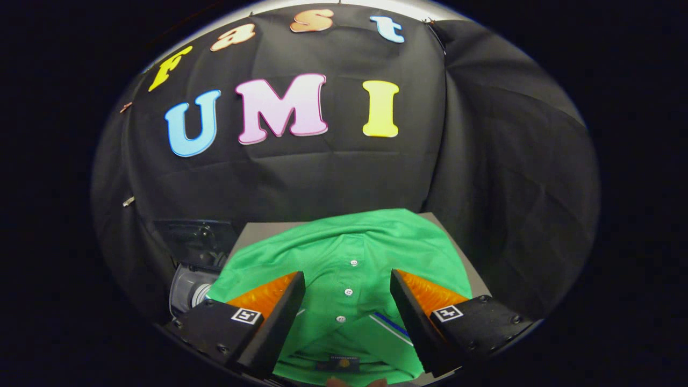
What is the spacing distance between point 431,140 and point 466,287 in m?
0.773

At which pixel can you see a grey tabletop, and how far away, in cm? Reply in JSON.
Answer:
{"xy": [252, 230], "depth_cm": 30.5}

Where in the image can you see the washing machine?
(188, 287)

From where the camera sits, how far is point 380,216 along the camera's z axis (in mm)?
320

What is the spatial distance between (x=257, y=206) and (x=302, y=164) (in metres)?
0.295

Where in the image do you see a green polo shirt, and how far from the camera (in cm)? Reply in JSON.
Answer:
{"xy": [344, 252], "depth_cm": 23.4}

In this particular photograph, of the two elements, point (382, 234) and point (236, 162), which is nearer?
point (382, 234)

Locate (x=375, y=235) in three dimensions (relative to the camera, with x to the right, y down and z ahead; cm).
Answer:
(4.3, 6.1, 26.5)

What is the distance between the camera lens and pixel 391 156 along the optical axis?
73.7 cm

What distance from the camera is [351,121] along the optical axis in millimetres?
626

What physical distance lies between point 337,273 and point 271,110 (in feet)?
2.121

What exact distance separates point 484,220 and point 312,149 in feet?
2.442

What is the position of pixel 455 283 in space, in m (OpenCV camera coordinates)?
(0.137, 0.121, 0.170)

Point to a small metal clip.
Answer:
(128, 201)

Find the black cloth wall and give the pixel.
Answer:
[500, 188]

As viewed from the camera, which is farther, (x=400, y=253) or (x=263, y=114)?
(x=263, y=114)

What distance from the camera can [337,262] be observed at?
8.61 inches

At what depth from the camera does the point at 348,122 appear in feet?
2.050

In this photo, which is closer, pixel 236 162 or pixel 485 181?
pixel 485 181

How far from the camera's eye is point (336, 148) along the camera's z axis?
66.9 centimetres

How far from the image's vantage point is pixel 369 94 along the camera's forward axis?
0.580 m

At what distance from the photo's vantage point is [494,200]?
0.467 meters
